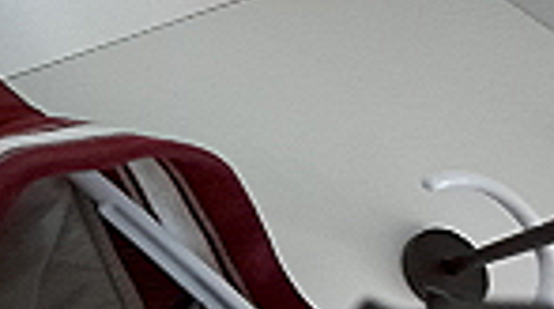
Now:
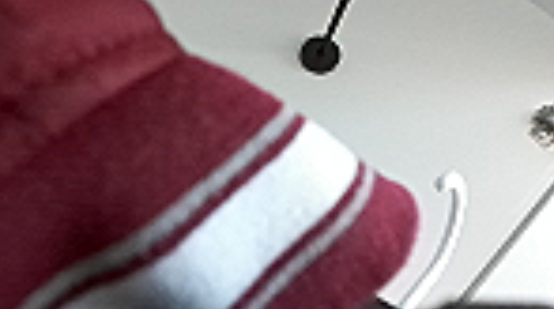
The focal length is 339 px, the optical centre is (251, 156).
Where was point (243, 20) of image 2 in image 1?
[307, 179]
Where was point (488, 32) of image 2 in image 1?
out of view
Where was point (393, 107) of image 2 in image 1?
out of view
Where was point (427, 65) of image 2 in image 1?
out of view
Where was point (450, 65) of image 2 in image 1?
out of view
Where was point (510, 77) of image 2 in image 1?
out of view
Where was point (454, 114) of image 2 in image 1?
out of view
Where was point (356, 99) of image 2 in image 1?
out of view
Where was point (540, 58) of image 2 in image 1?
out of view
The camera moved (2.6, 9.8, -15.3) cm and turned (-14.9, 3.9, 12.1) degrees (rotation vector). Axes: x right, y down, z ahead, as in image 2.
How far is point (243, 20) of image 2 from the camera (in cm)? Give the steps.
Same point in image 1: (307, 179)
Lens distortion: small
Without the rotation = (307, 179) rotated by (14.9, -3.9, -12.1) degrees = (279, 81)
Shift in y = 81 - 20 = 61 px
Pixels from centre = 81 - 156 = -75 px
Depth = (focal length * move down - pixels from centre * move ahead) / shift = (339 * 9.8 - (-75) * (-15.3)) / 61 = (3322.2 - 1147.5) / 61 = 2174.7 / 61 = 35.7 cm
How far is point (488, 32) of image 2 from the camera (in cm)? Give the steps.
Same point in image 1: out of view, so can't triangulate
Depth: about 37.1 cm
